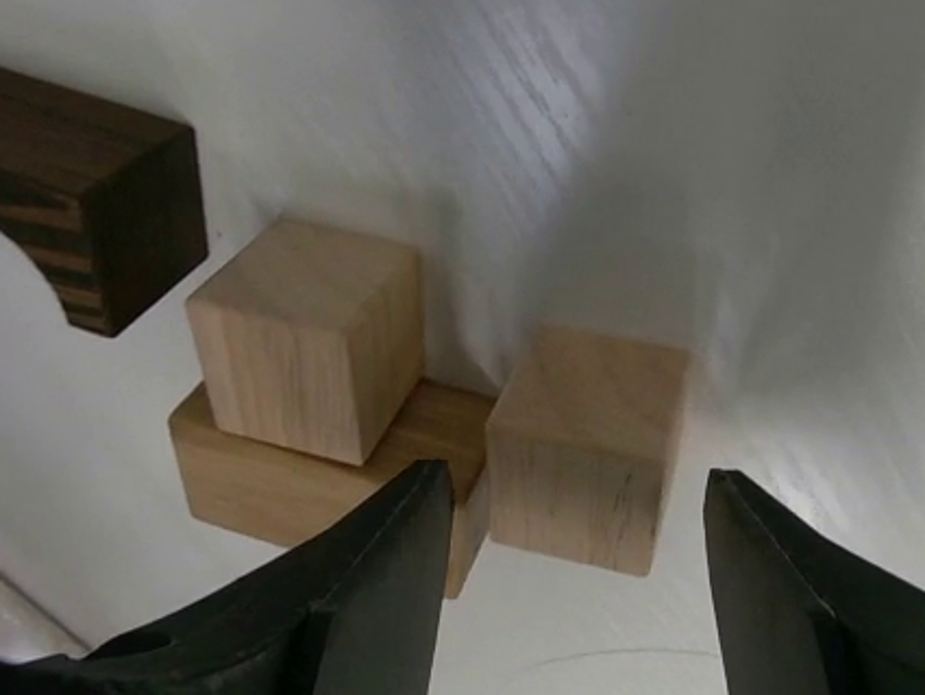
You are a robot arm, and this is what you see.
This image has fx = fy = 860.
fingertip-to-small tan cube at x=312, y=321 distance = 5.2 cm
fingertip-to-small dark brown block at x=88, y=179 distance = 9.3 cm
